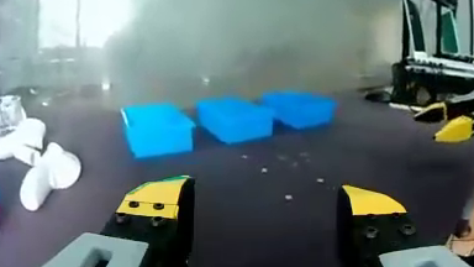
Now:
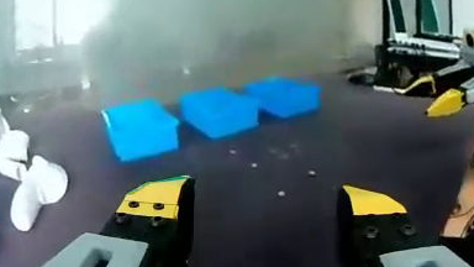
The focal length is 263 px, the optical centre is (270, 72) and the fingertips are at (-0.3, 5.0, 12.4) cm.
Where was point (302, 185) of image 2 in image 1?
[308, 190]
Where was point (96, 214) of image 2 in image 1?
[105, 206]
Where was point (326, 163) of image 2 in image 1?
[335, 173]
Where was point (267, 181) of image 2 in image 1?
[275, 185]
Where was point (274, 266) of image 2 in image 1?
[273, 264]
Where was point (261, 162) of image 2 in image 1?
[270, 168]
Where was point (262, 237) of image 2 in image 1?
[264, 237]
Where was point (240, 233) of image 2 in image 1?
[243, 230]
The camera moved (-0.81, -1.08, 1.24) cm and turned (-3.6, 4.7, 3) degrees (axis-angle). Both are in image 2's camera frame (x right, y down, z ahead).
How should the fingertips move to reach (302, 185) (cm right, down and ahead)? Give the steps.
In image 1: (308, 190)
Lens distortion: too large to triangulate
Estimated depth ≈ 31.5 cm
Right of the camera ≈ 4.1 cm
Down from the camera ≈ 14.5 cm
From the fingertips = (right, down, depth) - fingertips = (4.1, 14.5, 31.5) - (-0.3, 5.0, 12.4) = (4.4, 9.5, 19.1) cm
Between the fingers? no
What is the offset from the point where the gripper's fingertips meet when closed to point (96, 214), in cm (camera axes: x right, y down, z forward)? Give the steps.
In image 1: (105, 206)
Lens distortion: too large to triangulate
Estimated depth ≈ 22.3 cm
Right of the camera ≈ -20.3 cm
Down from the camera ≈ 16.6 cm
From the fingertips = (right, down, depth) - fingertips = (-20.3, 16.6, 22.3) - (-0.3, 5.0, 12.4) = (-20.0, 11.6, 9.9) cm
Between the fingers? no
